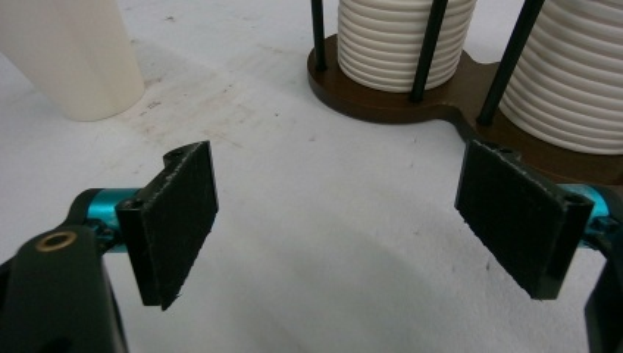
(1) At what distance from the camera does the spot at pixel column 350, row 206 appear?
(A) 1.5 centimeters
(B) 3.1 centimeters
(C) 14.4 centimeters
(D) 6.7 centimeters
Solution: (C)
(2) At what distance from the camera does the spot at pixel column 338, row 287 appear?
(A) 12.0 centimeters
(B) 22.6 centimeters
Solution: (A)
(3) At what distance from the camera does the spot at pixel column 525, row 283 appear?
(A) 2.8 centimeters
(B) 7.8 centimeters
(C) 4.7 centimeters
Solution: (B)
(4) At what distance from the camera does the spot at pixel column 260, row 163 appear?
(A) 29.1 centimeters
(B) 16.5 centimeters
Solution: (B)
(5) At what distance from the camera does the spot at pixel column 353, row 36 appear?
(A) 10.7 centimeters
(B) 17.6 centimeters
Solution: (B)
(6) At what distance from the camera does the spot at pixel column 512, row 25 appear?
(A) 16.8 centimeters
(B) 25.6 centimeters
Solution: (B)
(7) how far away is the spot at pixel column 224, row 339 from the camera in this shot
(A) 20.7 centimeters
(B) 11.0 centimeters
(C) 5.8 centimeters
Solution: (B)
